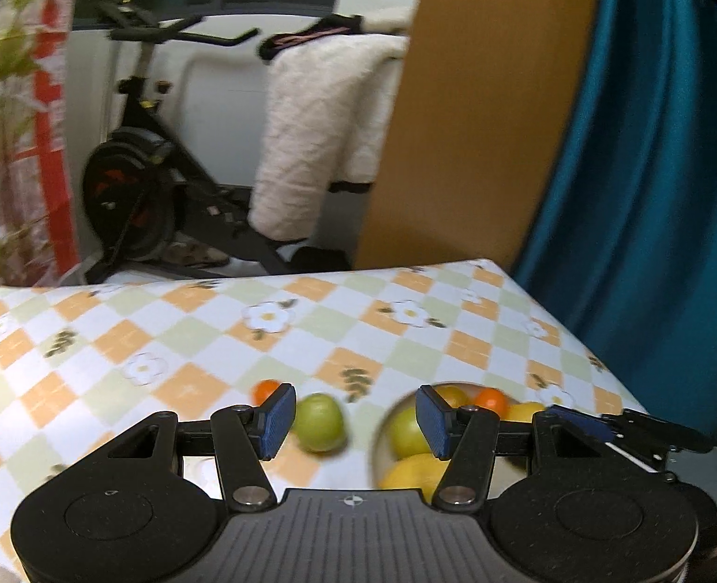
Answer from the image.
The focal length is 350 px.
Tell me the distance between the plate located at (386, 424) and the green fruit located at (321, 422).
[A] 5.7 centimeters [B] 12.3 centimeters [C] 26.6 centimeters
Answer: A
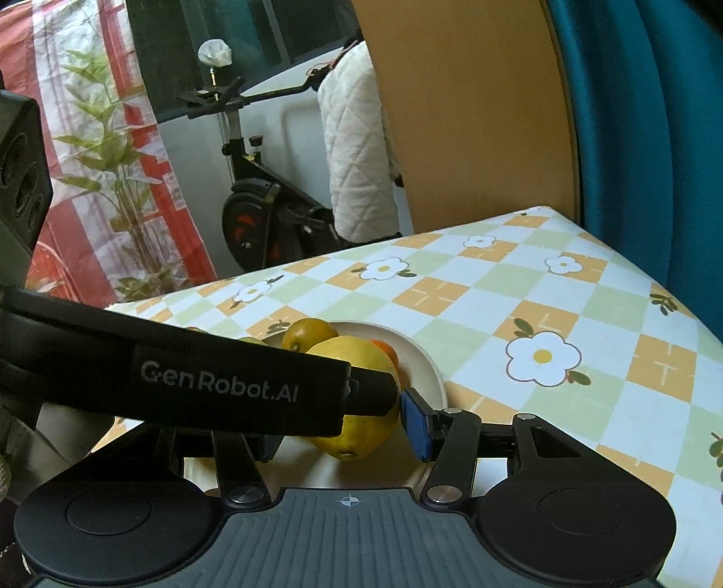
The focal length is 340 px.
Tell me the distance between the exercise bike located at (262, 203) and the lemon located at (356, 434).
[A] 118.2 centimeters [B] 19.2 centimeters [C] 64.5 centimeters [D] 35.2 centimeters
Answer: A
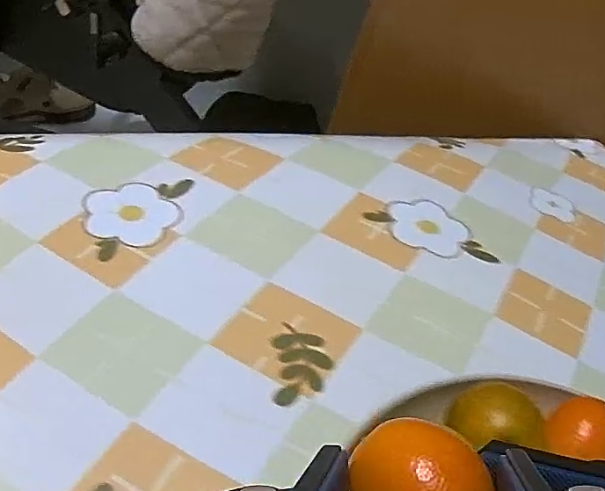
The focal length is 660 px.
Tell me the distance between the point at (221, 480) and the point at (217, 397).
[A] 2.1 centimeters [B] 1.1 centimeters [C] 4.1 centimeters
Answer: C
